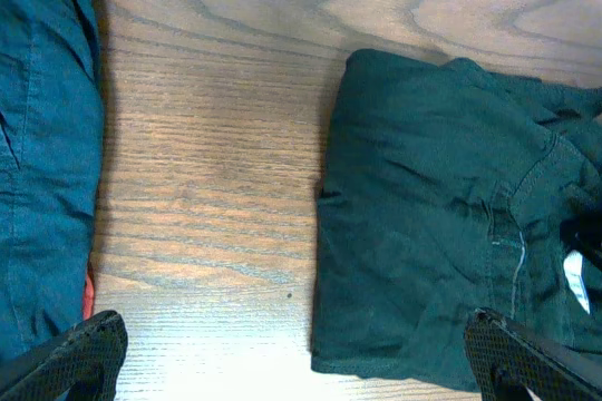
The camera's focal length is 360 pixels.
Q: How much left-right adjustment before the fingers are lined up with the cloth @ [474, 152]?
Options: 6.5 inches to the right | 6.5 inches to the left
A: 6.5 inches to the right
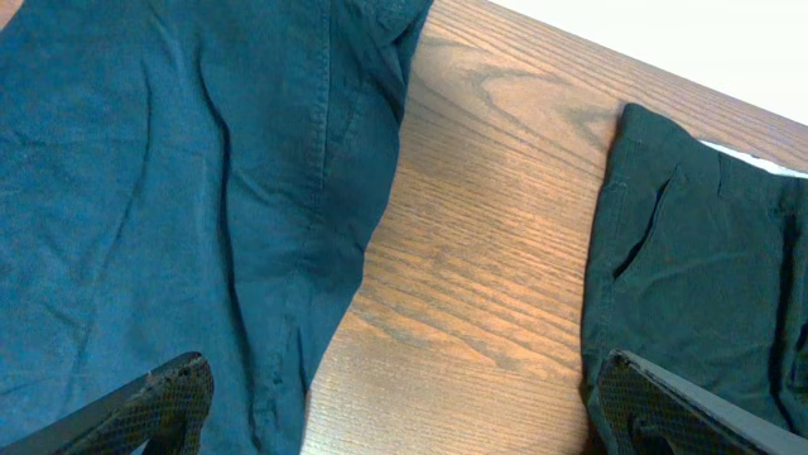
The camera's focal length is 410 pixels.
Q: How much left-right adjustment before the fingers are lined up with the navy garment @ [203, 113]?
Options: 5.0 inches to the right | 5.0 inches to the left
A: 5.0 inches to the left
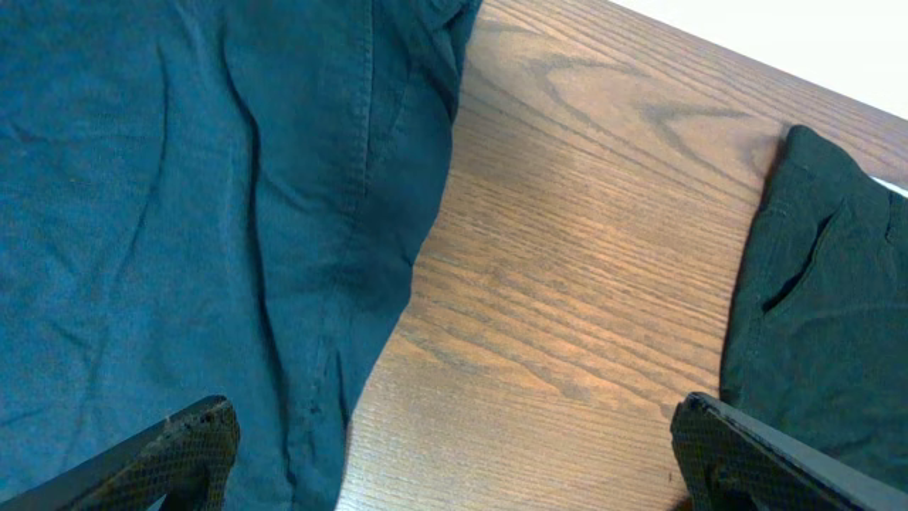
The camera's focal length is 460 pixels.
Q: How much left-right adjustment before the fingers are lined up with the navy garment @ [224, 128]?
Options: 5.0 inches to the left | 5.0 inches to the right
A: 5.0 inches to the left
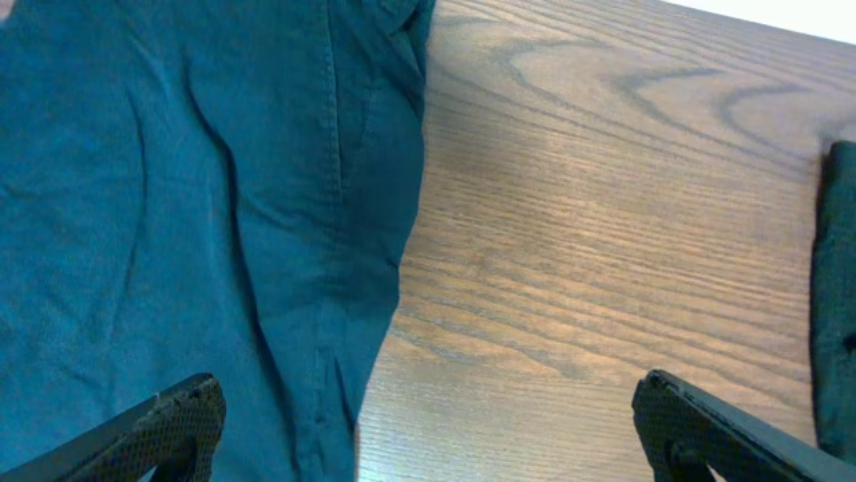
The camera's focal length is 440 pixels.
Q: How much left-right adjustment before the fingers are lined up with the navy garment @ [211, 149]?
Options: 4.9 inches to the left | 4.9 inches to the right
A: 4.9 inches to the left
